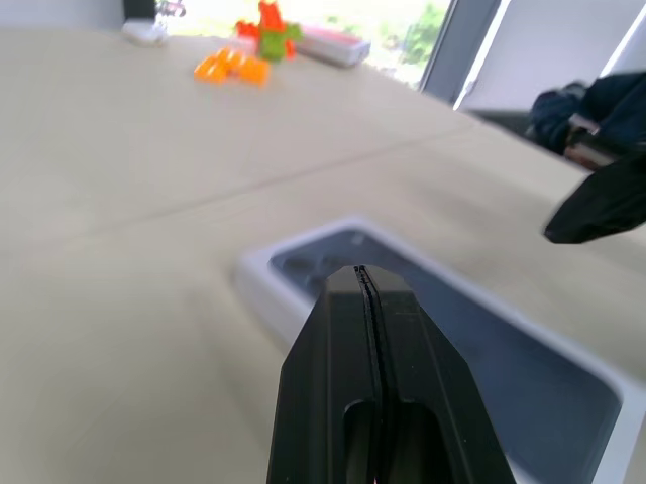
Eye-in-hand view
Is the spot at pixel (232, 81) nearer the camera than the spot at pixel (284, 410) is? (Y/N)
N
Say whether the spot at pixel (6, 468) is located less than 20 cm from the camera that shot this. (Y/N)
Y
Could you tell me how far apart the spot at pixel (284, 410) and the spot at pixel (119, 42) really are in centimetres?
50.3 cm
Which is nearer to the camera, would you say: the spot at pixel (186, 202) or the spot at pixel (119, 42)?
the spot at pixel (186, 202)
